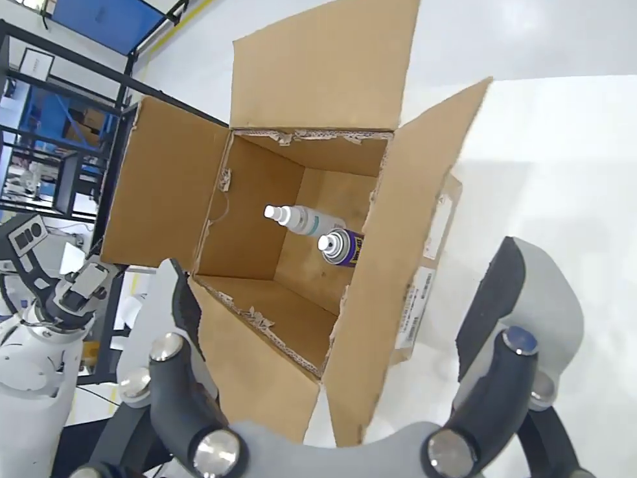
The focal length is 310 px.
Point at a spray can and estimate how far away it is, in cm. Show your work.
Pixel: (339, 247)
Edge pixels: (334, 264), (344, 228)
Size in pixels = √((344 - 334)² + (264 - 228)²) = 37 px
Real size ≈ 4.3 cm
Depth = focal length × real size / size in pixels = 310 × 4.3 / 37 = 36.0 cm
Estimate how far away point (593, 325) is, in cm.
27.9
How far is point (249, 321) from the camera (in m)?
0.36
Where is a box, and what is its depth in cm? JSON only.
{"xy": [288, 325], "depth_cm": 38.0}
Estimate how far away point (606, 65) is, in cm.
83.5
